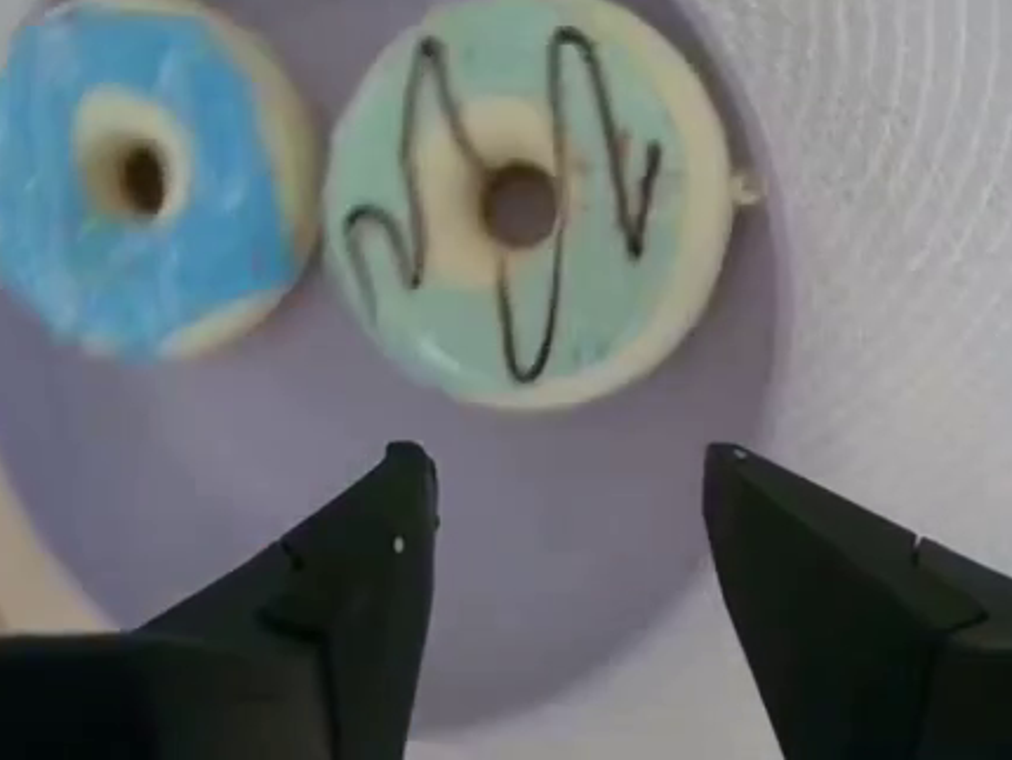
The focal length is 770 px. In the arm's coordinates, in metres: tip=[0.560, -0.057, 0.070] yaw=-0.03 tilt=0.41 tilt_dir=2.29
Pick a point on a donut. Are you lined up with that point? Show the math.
Donut: pixel (137, 128)
Going straight down, the gripper lands at: (629, 408)
Offset right in the picture ≈ -0.100 m
Offset up in the picture ≈ 0.061 m
Picture right, in the arm's axes = (cos(yaw), sin(yaw)) = (cos(-0.03), sin(-0.03)) = (1.000, -0.030)
Picture up, in the arm's axes = (-sin(yaw), cos(yaw)) = (0.030, 1.000)
Move = offset right * picture right + offset up * picture up = -0.100 * (1.000, -0.030) + 0.061 * (0.030, 1.000) = (-0.098, 0.064) m
New position = tip + move = (0.560, -0.057) + (-0.098, 0.064) = (0.462, 0.007) m
Distance to move = sqrt((-0.098)^2 + 0.064^2) = 0.117 m
Lined up (within 0.02 m)? 0.117 >= 0.02, so no
